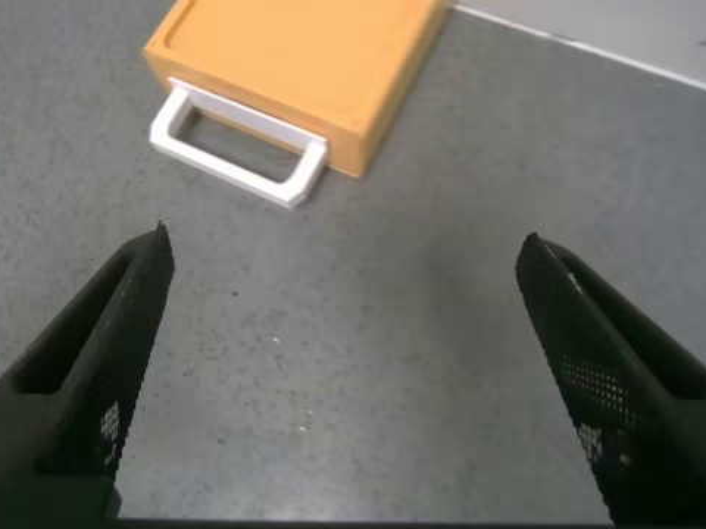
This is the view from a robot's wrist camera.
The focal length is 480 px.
How far is the mustard-yellow drawer box at <299, 66> located from pixel <49, 210>?
[A] 0.263 meters
[B] 0.171 meters
A
please estimate depth for pixel <561, 456>
[A] 0.169 meters
[B] 0.356 meters
B
depth from camera for pixel <49, 210>
[A] 1.823 meters
[B] 0.414 meters
[C] 0.869 meters
B
What's the distance from my viewpoint to the mustard-yellow drawer box at <299, 66>?
[A] 0.367 meters
[B] 0.246 meters
A
In the actual world, pixel <583, 209> is how far from pixel <128, 60>?
[A] 0.291 meters
[B] 0.123 meters
[C] 0.189 meters
[D] 0.446 meters
D
Is pixel <128, 60> out past 0.19 meters from the camera?
[A] No
[B] Yes
B
Along the viewing direction, how far away is pixel <705, 257>?
[A] 0.246 meters
[B] 1.057 meters
[C] 0.400 meters
[D] 0.650 meters
C
Depth estimate for pixel <583, 209>, please.
[A] 0.225 meters
[B] 0.412 meters
B
